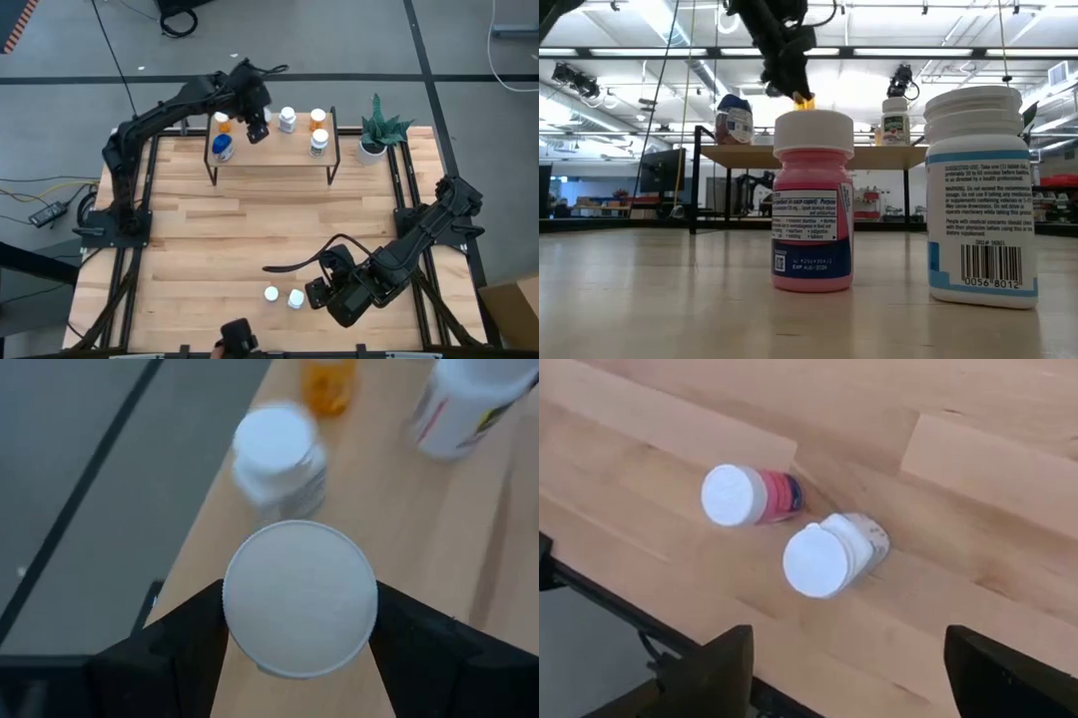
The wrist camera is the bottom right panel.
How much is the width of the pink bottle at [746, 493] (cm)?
About 3.5 centimetres.
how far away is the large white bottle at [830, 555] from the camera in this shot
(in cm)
The camera is 22.9 centimetres from the large white bottle at [830, 555].
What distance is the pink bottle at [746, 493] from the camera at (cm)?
About 25.1 centimetres from the camera.
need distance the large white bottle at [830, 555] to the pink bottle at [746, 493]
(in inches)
Best guess: 2.6 inches.
